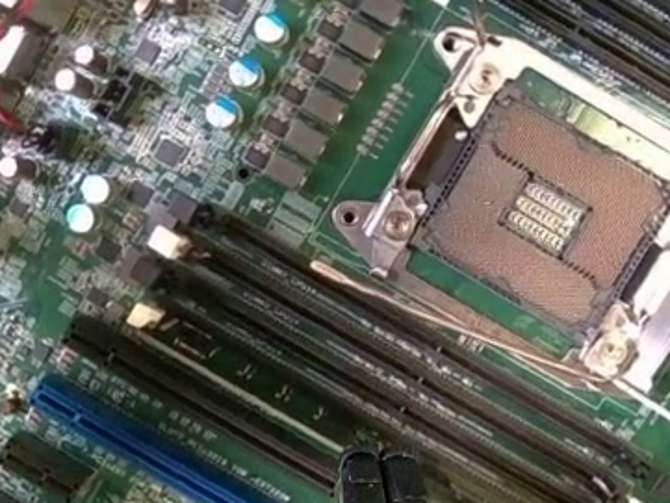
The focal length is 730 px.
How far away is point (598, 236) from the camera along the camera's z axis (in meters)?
0.21

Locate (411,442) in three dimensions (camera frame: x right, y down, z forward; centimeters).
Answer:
(2.2, 5.5, 21.0)

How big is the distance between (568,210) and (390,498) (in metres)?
0.11

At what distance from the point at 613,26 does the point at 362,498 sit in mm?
148

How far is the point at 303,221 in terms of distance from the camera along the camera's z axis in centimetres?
21.0

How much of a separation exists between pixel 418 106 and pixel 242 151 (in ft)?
0.17

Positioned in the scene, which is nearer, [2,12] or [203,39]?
[2,12]

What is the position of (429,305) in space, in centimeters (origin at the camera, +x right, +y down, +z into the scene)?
(2.7, 1.5, 21.0)

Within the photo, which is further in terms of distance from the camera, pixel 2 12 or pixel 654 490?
pixel 654 490

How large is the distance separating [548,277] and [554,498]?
6.4 cm

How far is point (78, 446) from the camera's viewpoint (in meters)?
0.22

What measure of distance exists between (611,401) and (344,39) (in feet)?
0.42

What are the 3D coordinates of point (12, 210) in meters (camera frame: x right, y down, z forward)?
(-0.094, -0.012, 0.211)

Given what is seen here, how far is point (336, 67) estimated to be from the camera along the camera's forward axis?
200 millimetres

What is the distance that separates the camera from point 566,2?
0.665 feet

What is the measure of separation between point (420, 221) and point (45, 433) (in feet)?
0.42

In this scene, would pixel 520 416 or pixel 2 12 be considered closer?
pixel 2 12

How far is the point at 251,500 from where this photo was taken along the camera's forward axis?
210 millimetres

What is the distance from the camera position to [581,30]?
0.656 feet

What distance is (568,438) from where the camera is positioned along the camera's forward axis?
0.21m

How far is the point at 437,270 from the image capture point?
0.21m
